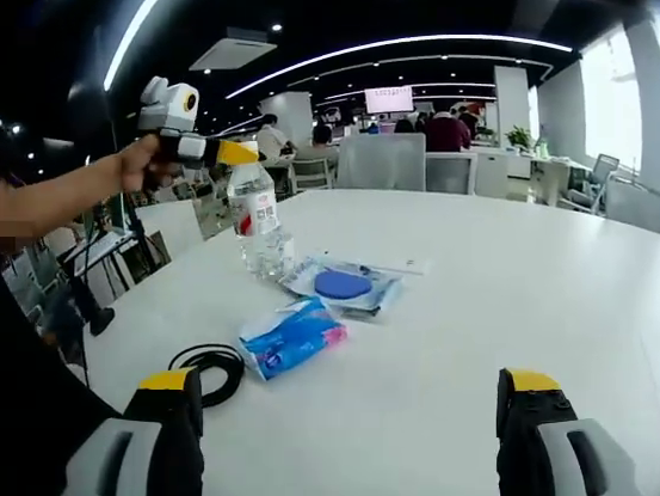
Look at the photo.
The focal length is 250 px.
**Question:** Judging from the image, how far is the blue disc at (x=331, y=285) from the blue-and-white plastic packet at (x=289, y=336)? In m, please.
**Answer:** 0.15 meters

